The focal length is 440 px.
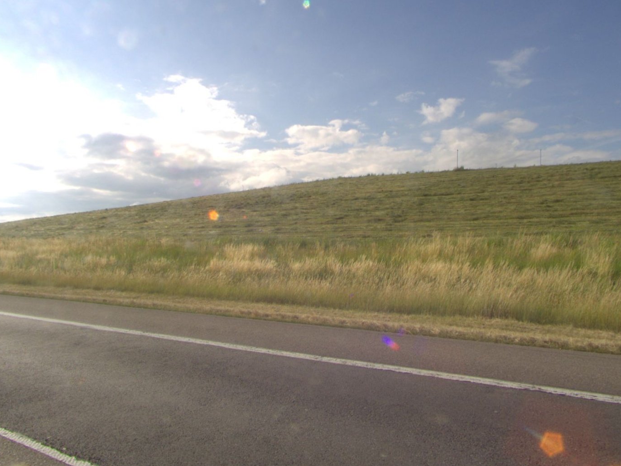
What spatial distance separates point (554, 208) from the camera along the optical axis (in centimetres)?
3378

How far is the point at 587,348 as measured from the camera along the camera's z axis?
7.50m

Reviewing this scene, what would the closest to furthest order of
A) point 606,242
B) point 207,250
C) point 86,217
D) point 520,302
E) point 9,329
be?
point 9,329
point 520,302
point 606,242
point 207,250
point 86,217

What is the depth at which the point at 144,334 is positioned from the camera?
842 centimetres

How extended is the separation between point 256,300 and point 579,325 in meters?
8.97

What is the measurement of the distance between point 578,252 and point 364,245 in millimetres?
10669

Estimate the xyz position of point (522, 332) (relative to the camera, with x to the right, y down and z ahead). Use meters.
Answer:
(4.41, 2.01, 9.40)

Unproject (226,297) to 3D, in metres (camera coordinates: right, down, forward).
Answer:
(-2.95, 2.15, 15.33)

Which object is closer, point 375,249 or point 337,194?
point 375,249

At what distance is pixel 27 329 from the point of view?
8.62 meters

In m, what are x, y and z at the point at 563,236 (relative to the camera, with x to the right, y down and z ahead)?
(12.30, 0.18, 22.19)

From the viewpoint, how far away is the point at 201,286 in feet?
53.1

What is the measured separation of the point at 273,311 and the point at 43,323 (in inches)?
218

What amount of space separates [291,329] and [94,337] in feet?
12.4

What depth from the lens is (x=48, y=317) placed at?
34.2 feet

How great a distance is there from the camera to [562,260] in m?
18.3

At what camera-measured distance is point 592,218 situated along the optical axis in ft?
96.4

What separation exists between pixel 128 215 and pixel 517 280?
62.6 m

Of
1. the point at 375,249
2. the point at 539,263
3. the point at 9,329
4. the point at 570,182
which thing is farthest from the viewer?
the point at 570,182

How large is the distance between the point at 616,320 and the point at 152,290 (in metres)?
14.8

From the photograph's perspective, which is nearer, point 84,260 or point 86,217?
point 84,260

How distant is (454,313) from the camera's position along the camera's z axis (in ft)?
37.6

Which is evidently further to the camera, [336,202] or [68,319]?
[336,202]
